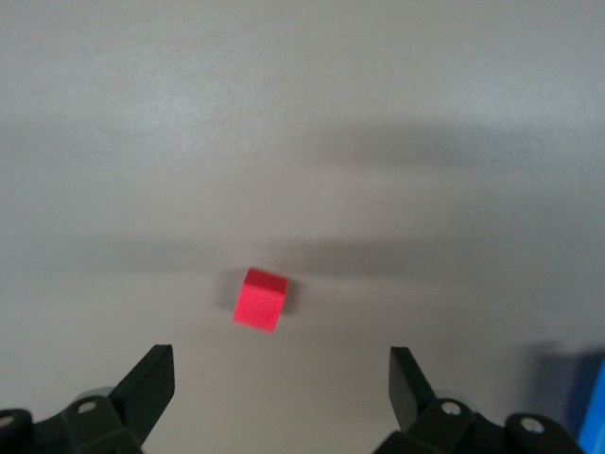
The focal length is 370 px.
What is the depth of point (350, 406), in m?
0.336
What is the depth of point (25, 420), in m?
0.099
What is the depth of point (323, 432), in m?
0.344
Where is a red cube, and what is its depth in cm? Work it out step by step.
Position in the image: (261, 298)
Endpoints: (252, 327), (269, 273)
Span in pixels = sqrt((269 - 252)**2 + (327 - 273)**2) = 57 px
Actual span ~ 4.5 cm
Depth = focal length * actual span / span in pixels = 370 * 4.5 / 57 = 29.2 cm
